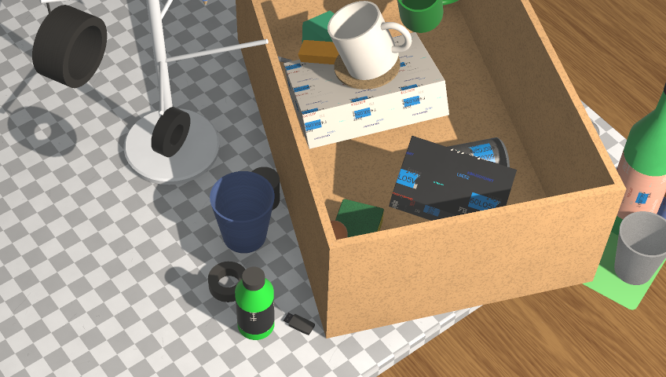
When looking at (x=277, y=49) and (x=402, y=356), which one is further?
(x=277, y=49)

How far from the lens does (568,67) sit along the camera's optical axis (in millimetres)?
3207

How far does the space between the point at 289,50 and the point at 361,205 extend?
0.364 meters

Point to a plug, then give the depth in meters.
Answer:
(299,323), 1.646 meters

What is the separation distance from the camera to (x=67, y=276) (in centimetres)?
169.3

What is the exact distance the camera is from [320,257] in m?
1.556

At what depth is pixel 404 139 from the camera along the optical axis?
186.0cm

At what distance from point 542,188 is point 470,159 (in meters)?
0.178

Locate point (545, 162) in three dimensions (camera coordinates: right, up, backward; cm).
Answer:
(32.1, 3.9, -177.5)

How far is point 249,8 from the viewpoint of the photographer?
5.822 ft

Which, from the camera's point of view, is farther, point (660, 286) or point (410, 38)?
point (660, 286)

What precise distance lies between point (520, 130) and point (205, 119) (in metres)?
0.498

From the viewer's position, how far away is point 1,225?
1.745 meters

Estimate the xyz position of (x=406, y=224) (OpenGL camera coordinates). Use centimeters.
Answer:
(11.0, -5.3, -176.0)

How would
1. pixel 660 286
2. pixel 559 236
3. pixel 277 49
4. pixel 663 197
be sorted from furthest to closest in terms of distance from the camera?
pixel 660 286
pixel 277 49
pixel 663 197
pixel 559 236

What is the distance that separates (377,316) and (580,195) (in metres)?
0.325

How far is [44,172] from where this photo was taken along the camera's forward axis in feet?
5.929

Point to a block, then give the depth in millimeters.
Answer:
(318,52), 1804 millimeters

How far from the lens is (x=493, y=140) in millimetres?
1782
